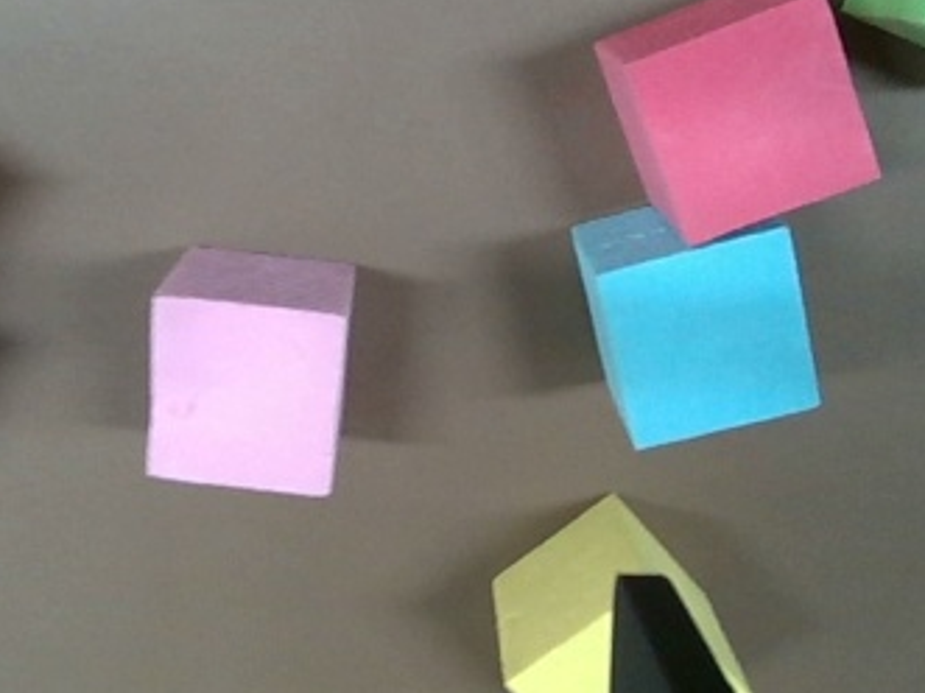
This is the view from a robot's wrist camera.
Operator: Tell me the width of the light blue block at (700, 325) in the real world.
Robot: 6.2 cm
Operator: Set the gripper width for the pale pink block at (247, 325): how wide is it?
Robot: 6.0 cm
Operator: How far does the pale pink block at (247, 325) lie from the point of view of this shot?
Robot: 33.9 cm
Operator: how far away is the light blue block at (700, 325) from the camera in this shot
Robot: 33.3 cm
